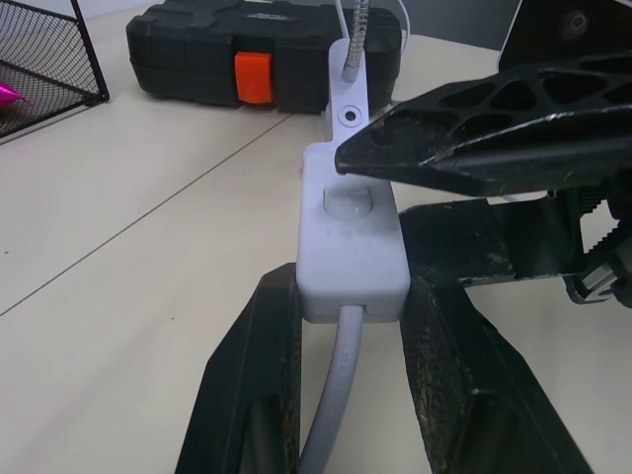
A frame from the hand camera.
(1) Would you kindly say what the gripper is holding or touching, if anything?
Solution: The gripper is holding a white plastic piece with a round button and a cord coming out of it.
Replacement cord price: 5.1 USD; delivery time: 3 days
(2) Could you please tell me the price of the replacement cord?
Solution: The replacement cord costs 5.1 USD.
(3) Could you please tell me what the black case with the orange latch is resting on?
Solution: On the pale tabletop
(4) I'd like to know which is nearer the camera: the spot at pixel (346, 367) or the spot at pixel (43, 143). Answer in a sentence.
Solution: Checking the spot at pixel (346, 367) against the spot at pixel (43, 143), the one with less depth is the spot at pixel (346, 367).
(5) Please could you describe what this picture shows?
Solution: A black robotic gripper holds a white corded device with a round button above a pale tabletop, with a black case with an orange latch and a black mesh container in the background.
